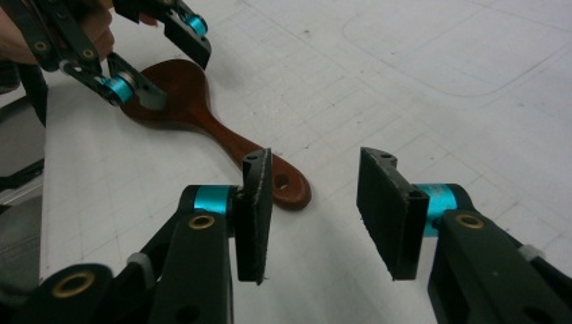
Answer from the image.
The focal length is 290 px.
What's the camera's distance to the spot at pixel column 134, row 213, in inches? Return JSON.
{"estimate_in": 7.4}
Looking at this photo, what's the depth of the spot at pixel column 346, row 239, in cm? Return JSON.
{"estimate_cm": 14.3}
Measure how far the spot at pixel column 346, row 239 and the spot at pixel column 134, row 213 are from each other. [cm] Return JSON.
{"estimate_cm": 13.5}
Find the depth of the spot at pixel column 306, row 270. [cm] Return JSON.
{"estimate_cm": 13.9}
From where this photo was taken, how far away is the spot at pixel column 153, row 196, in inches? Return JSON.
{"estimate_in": 7.6}
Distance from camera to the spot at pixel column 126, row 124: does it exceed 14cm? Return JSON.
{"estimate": true}
